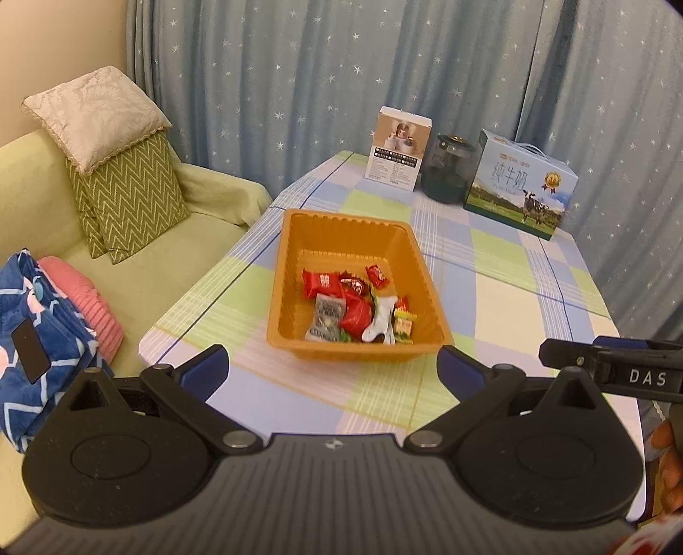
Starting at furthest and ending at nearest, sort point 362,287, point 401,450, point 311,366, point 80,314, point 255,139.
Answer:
point 255,139
point 80,314
point 362,287
point 311,366
point 401,450

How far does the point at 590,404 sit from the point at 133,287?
1.035 metres

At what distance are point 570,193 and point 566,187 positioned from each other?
24 millimetres

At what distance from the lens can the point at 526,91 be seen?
2.172 ft

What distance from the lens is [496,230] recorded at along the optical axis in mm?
722

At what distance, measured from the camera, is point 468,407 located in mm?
71

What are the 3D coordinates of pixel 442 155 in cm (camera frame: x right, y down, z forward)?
(26.8, -28.3, 72.0)

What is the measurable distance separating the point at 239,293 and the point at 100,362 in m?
0.449

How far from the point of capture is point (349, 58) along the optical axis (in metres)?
0.829

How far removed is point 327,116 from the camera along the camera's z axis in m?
0.980

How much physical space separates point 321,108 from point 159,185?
62.5 cm

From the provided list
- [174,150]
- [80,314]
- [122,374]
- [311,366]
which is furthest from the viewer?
[174,150]

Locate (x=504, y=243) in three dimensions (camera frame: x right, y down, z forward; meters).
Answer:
(0.404, -0.062, 0.678)

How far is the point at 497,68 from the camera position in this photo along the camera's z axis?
660 millimetres

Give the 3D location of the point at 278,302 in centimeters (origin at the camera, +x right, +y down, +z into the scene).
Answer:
(-6.4, 3.7, 36.2)

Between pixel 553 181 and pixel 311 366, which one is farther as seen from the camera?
pixel 553 181

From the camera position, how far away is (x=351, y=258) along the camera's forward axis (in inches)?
21.57

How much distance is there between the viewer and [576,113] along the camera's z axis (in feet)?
2.174

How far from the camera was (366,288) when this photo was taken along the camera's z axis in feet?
1.566

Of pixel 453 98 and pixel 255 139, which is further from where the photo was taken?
pixel 255 139

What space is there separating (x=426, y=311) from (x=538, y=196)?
54.9 cm

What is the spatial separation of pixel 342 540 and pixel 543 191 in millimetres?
868

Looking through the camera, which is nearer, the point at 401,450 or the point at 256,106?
the point at 401,450
